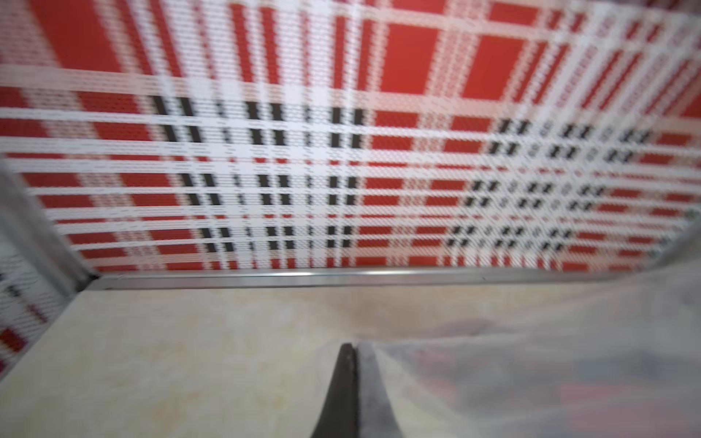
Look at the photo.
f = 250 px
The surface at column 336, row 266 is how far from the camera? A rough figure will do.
52 centimetres
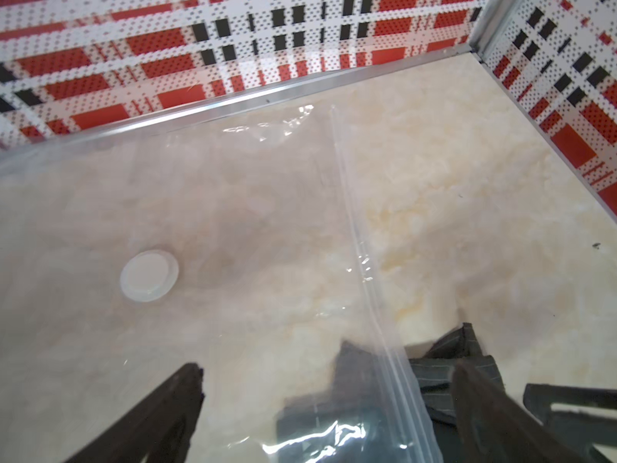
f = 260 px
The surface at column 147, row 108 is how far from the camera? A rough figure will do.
41 centimetres
